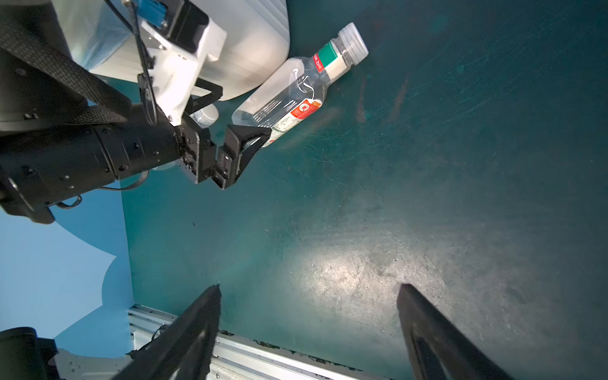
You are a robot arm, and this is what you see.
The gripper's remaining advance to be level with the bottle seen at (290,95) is 8.8 in.
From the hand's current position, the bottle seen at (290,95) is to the left.
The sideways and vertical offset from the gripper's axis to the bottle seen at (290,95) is 0.6 in to the left and 1.9 in up.
